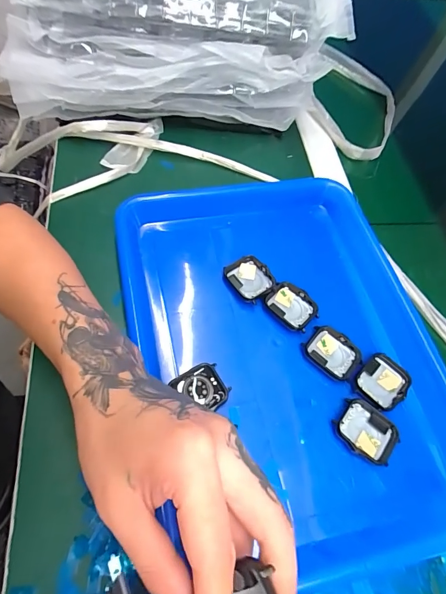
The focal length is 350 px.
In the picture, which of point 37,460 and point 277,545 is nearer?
point 277,545

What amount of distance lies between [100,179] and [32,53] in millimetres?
145

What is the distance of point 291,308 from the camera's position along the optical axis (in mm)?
335

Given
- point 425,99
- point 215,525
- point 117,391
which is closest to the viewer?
point 215,525

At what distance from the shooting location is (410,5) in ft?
2.523

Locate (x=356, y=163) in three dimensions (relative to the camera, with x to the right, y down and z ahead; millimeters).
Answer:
(169, -172, 471)

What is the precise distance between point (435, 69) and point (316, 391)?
0.842 metres

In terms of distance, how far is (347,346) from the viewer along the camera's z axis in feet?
1.060

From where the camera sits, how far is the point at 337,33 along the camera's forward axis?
0.359 meters

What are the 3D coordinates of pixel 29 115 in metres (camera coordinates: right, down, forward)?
(-0.222, -0.205, 0.381)

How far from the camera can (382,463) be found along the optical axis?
0.917ft

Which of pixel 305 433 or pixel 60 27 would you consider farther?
pixel 60 27

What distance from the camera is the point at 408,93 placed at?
828 millimetres

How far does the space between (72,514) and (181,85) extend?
16.49 inches

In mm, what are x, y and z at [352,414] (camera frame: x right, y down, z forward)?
(103, 96, 297)

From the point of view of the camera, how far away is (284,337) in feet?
1.057

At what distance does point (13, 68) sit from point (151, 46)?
0.144 metres

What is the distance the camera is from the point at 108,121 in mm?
390

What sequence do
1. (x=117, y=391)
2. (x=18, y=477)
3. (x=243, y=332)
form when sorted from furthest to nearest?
(x=243, y=332)
(x=18, y=477)
(x=117, y=391)

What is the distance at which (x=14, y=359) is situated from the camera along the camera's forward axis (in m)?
1.046

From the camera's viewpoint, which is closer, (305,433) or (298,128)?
(305,433)

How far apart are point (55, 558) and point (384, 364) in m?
0.294

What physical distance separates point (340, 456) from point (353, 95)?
52.1 centimetres
